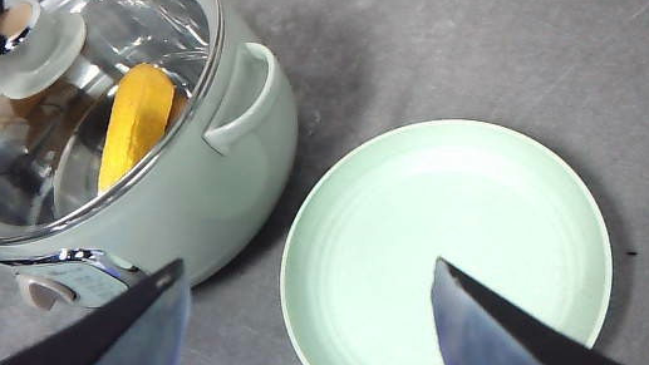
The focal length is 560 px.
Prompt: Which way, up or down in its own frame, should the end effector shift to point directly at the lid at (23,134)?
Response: down

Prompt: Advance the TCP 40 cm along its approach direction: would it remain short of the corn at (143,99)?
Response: nope

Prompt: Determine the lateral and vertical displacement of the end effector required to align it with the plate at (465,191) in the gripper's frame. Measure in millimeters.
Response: 105 mm right, then 83 mm down

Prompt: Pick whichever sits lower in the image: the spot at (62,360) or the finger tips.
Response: the spot at (62,360)

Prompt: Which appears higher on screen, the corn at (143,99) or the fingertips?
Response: the corn at (143,99)

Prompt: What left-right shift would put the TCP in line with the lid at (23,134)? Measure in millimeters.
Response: 238 mm left

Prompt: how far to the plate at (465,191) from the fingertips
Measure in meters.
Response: 0.270 m

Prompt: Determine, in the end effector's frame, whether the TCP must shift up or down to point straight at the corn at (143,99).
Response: down

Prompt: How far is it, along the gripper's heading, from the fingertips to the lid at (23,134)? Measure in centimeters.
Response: 33.4 cm

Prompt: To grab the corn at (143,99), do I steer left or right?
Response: left

